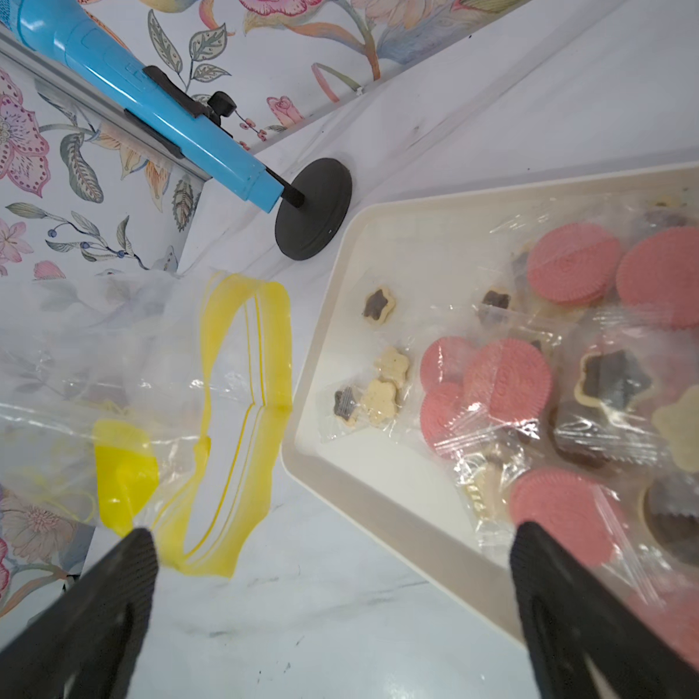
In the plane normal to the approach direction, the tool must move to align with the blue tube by 0.192m left and 0.145m up.
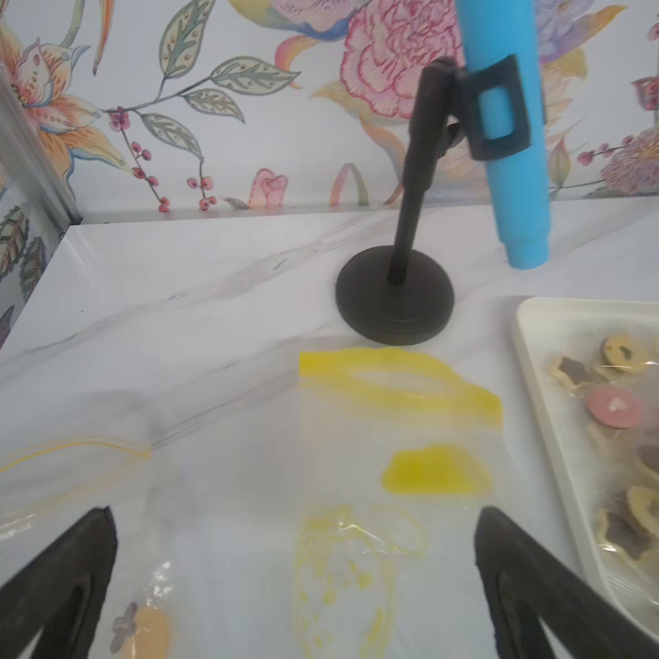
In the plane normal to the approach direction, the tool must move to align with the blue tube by 0.097m right and 0.128m up.
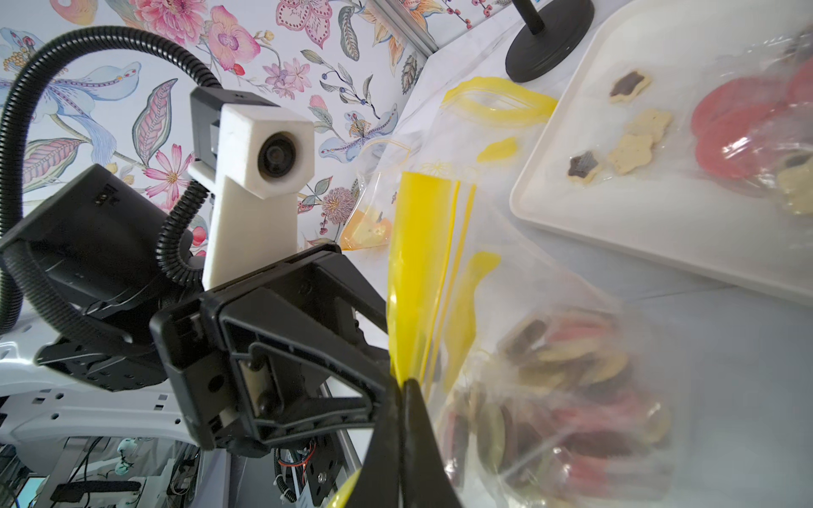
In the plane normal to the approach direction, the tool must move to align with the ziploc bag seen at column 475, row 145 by 0.111m right and 0.022m up.
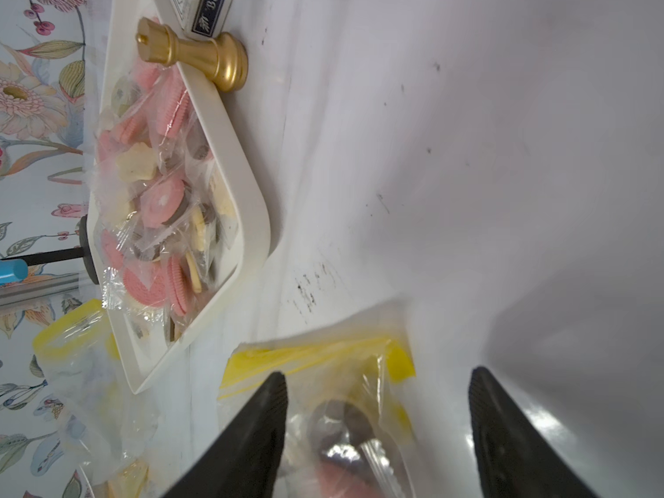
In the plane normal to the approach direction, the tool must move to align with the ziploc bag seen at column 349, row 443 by 0.010m left and 0.039m down.
